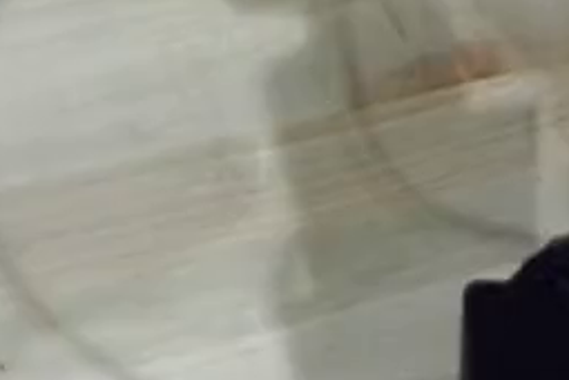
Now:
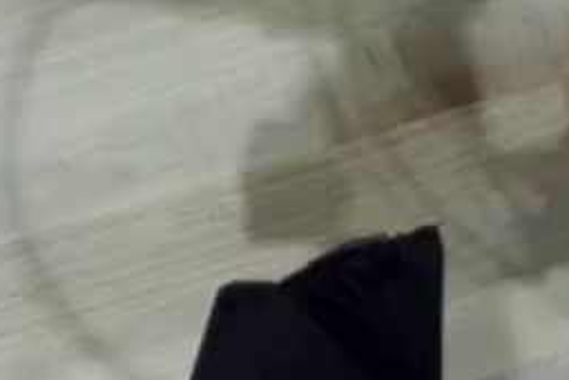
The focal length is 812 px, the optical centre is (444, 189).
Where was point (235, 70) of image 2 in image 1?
[256, 23]
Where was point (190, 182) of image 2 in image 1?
[202, 137]
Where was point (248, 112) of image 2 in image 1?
[267, 69]
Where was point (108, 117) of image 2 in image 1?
[119, 63]
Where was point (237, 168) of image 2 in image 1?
[252, 127]
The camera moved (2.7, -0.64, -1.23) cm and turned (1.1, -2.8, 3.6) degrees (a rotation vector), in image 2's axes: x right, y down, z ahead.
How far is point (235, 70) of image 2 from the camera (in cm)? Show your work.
Match in image 1: (256, 23)
Lens distortion: small
Corrected for the turn = (256, 23) rotated by (-1.1, 2.8, -3.6) degrees = (289, 51)
Shift in x = 289 - 235 = 54 px
Pixels from centre = 289 - 444 = -155 px
Depth = (focal length * move right - pixels from centre * move ahead) / shift = (812 * 2.7 - (-155) * (-1.23)) / 54 = (2192.4 - 190.65) / 54 = 2001.75 / 54 = 37.1 cm
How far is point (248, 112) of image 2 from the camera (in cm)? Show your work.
Match in image 1: (267, 69)
Lens distortion: small
Corrected for the turn = (267, 69) rotated by (-1.1, 2.8, -3.6) degrees = (302, 96)
Shift in x = 302 - 248 = 54 px
Pixels from centre = 302 - 444 = -142 px
Depth = (focal length * move right - pixels from centre * move ahead) / shift = (812 * 2.7 - (-142) * (-1.23)) / 54 = (2192.4 - 174.66) / 54 = 2017.74 / 54 = 37.4 cm
